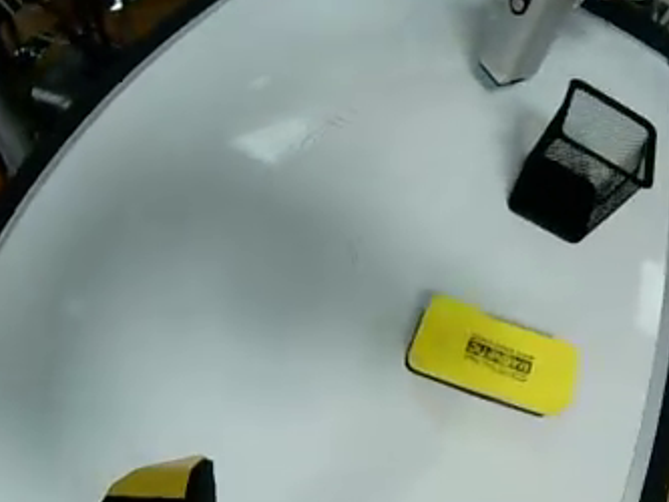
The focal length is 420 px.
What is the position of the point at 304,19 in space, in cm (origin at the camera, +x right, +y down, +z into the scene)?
(-4.9, -25.9, 42.9)

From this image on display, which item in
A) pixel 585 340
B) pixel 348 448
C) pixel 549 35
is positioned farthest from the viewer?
pixel 549 35

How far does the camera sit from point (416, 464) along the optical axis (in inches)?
9.43

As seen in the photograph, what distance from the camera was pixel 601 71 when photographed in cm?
42.1

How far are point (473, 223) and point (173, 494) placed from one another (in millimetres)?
289

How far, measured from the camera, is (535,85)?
15.53 inches

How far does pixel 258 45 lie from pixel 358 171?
0.657 ft

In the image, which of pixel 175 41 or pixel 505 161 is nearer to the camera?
pixel 505 161

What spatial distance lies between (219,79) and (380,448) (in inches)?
13.88

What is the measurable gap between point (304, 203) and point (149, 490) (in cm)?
26.1

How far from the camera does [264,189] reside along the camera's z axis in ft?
1.08

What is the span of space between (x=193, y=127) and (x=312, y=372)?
0.777 ft

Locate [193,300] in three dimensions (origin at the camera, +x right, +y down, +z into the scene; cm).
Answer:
(-10.1, 3.2, 28.9)

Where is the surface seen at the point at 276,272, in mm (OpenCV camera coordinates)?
(-42, 14, 298)

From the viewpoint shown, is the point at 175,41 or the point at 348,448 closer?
the point at 348,448

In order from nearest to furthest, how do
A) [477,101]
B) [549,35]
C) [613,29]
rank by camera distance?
[549,35] < [477,101] < [613,29]

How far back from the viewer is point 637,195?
1.098ft

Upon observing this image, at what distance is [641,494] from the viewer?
216 mm

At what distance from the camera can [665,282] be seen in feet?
0.96

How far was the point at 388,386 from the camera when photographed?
0.861 ft

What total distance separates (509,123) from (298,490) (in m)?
0.36

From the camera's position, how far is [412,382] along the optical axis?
26.3cm
